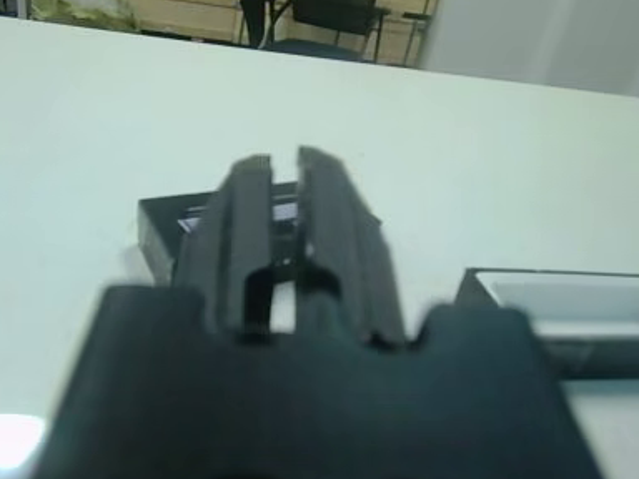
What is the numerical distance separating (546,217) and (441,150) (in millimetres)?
114

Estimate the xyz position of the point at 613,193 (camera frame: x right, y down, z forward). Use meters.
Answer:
(0.236, -0.038, 0.409)

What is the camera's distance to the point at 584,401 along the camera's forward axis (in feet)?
0.667

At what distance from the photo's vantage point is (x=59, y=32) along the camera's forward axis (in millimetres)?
554

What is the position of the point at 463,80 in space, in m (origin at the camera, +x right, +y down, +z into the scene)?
(0.202, -0.223, 0.689)

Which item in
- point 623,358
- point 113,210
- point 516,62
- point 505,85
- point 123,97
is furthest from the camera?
point 516,62

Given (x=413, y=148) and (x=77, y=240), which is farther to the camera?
(x=413, y=148)

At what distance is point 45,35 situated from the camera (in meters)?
0.529

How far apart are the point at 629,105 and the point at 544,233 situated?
0.519m

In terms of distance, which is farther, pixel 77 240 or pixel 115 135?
pixel 115 135

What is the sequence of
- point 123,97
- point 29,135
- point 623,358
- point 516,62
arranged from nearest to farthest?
1. point 623,358
2. point 29,135
3. point 123,97
4. point 516,62

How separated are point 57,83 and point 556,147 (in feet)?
1.537

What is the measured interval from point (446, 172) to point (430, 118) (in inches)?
5.45

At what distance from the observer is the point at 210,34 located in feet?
7.900

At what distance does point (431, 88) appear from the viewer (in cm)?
61.5

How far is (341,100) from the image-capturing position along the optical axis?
51.2cm

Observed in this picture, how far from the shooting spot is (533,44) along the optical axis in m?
2.571

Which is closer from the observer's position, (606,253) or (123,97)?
(606,253)

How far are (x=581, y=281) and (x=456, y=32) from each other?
8.593ft

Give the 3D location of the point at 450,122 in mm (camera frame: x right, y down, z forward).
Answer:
(133, -120, 505)

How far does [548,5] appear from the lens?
2.477 metres

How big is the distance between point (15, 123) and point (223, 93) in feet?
0.625

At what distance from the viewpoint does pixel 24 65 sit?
0.433m
